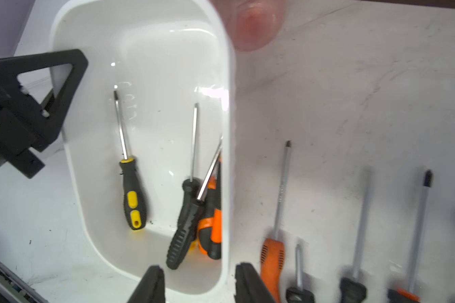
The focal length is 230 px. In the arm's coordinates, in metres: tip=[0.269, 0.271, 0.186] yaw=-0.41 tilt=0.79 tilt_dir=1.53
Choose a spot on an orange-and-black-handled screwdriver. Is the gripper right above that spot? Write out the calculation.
Orange-and-black-handled screwdriver: at (273, 252)
Spot straight below the gripper: (253, 239)
Error right in the picture ≈ 0.021 m
Error up in the picture ≈ -0.009 m
Picture right, in the arm's axes = (cos(yaw), sin(yaw)) = (cos(-0.41), sin(-0.41)) = (0.917, -0.399)
Picture up, in the arm's axes = (-sin(yaw), cos(yaw)) = (0.399, 0.917)
Move = error right × picture right + error up × picture up = 0.021 × (0.917, -0.399) + (-0.009) × (0.399, 0.917) = (0.016, -0.017) m
Goal = tip + move = (0.269, 0.271) + (0.016, -0.017) = (0.285, 0.254) m
Distance to move = √(0.016² + (-0.017)²) = 0.023 m
Lined up (within 0.02 m)? 0.023 ≥ 0.02, so no
